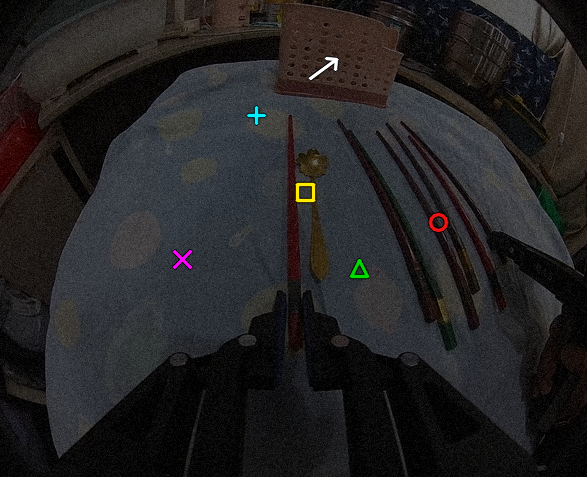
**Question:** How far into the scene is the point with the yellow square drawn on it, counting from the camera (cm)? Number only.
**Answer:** 17.6

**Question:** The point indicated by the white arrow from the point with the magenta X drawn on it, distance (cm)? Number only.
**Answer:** 31.2

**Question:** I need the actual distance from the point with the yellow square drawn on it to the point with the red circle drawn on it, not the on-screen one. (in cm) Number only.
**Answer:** 12.1

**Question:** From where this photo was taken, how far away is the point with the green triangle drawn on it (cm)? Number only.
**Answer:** 14.5

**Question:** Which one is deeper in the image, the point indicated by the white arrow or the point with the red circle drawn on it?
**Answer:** point indicated by the white arrow

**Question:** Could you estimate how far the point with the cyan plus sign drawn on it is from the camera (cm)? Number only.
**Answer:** 22.7

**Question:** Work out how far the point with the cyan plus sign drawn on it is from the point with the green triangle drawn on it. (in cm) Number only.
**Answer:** 20.0

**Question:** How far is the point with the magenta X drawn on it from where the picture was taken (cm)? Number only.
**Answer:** 13.0

